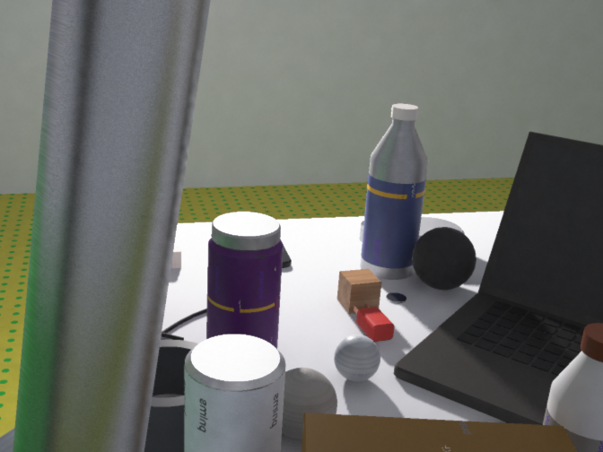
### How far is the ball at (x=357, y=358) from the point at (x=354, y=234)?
15.1 in

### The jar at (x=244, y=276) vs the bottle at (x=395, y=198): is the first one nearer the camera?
yes

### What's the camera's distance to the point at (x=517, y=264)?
33.2 in

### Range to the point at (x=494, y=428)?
18.0 in

